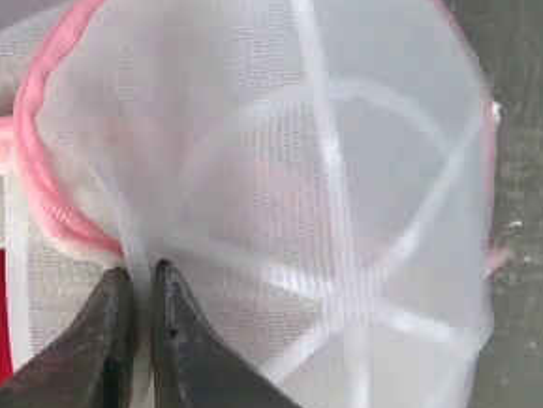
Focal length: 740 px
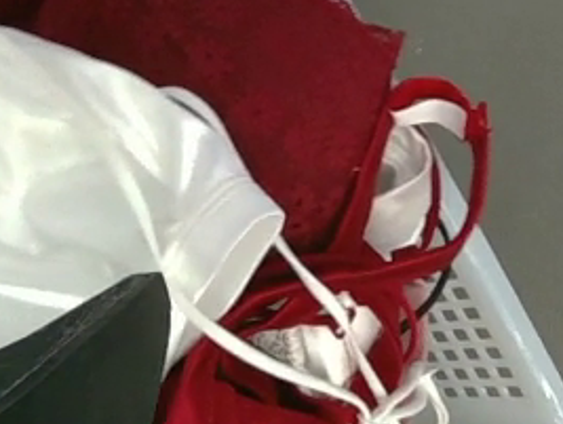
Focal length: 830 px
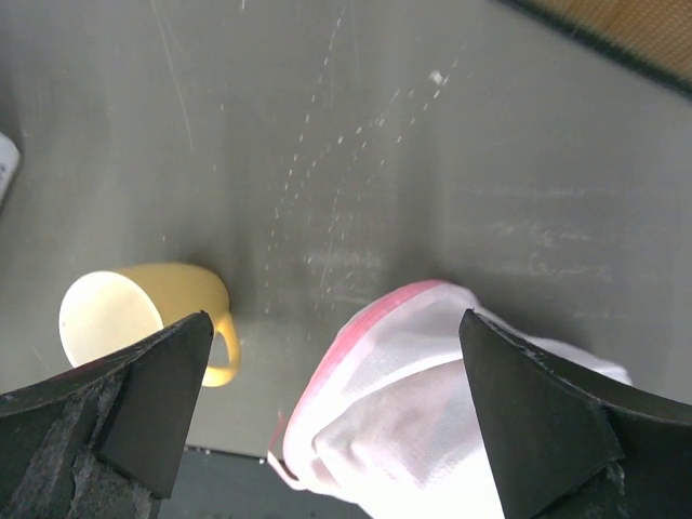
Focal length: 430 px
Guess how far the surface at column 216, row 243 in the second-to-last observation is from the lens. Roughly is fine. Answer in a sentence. The depth at the surface at column 216, row 243 in the second-to-last observation is 10 inches.
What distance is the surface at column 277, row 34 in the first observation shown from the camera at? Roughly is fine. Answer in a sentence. The camera sees the surface at column 277, row 34 in the first observation shown at a depth of 6 inches.
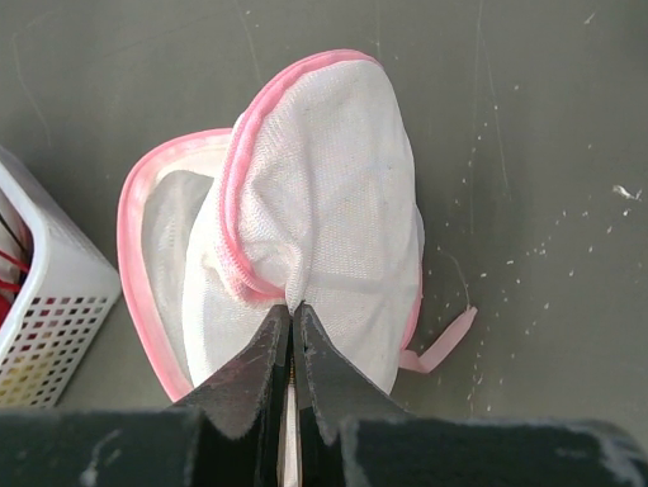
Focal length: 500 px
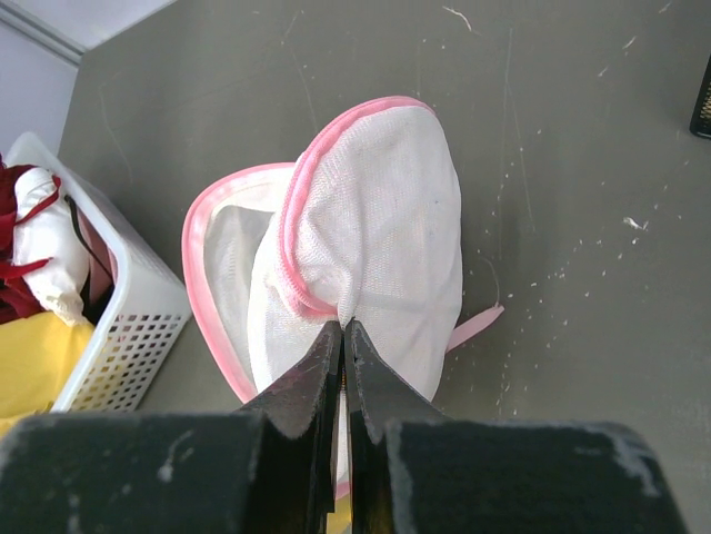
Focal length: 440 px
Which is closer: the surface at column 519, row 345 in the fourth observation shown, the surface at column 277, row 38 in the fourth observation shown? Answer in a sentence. In the depth comparison of the surface at column 519, row 345 in the fourth observation shown and the surface at column 277, row 38 in the fourth observation shown, the closer one is the surface at column 519, row 345 in the fourth observation shown.
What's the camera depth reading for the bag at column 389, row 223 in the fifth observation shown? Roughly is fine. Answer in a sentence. Looking through the camera, the bag at column 389, row 223 in the fifth observation shown is about 7 inches away.
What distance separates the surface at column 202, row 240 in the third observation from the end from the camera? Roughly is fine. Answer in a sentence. In camera coordinates, the surface at column 202, row 240 in the third observation from the end has a depth of 14 inches.
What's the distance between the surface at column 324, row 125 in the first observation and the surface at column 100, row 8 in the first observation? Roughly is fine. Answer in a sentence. Going straight from the surface at column 324, row 125 in the first observation to the surface at column 100, row 8 in the first observation covers 2 inches.
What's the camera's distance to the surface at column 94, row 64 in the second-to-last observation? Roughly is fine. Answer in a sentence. The z-distance from the camera to the surface at column 94, row 64 in the second-to-last observation is 21 inches.
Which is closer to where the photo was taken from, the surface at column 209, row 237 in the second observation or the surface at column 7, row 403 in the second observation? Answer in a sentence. Between the surface at column 209, row 237 in the second observation and the surface at column 7, row 403 in the second observation, the one that comes first in depth is the surface at column 7, row 403 in the second observation.
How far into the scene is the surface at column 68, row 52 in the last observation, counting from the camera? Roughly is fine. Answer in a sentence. From where the picture was taken, the surface at column 68, row 52 in the last observation is about 30 inches away.
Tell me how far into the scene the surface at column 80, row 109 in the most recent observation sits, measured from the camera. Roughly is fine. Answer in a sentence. The range from the camera to the surface at column 80, row 109 in the most recent observation is 27 inches.
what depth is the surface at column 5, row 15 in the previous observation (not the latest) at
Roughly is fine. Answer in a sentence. The range from the camera to the surface at column 5, row 15 in the previous observation (not the latest) is 27 inches.
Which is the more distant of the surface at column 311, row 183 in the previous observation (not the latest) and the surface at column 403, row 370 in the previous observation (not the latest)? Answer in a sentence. Of the surface at column 311, row 183 in the previous observation (not the latest) and the surface at column 403, row 370 in the previous observation (not the latest), the one farther from the camera is the surface at column 403, row 370 in the previous observation (not the latest).
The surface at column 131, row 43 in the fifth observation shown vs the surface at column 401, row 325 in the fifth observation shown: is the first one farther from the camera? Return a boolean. True
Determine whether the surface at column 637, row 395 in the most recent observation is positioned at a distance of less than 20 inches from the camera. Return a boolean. True
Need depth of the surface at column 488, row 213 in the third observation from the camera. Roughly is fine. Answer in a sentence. In camera coordinates, the surface at column 488, row 213 in the third observation has a depth of 12 inches.
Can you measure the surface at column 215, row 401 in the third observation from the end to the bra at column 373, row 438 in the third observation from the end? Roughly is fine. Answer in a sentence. Measured in 3D, the distance from the surface at column 215, row 401 in the third observation from the end to the bra at column 373, row 438 in the third observation from the end is 8 inches.
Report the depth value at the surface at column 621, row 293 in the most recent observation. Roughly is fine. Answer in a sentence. The distance between the lens and the surface at column 621, row 293 in the most recent observation is 10 inches.
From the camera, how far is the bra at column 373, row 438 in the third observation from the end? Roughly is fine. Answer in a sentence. From where the picture was taken, the bra at column 373, row 438 in the third observation from the end is about 9 inches away.
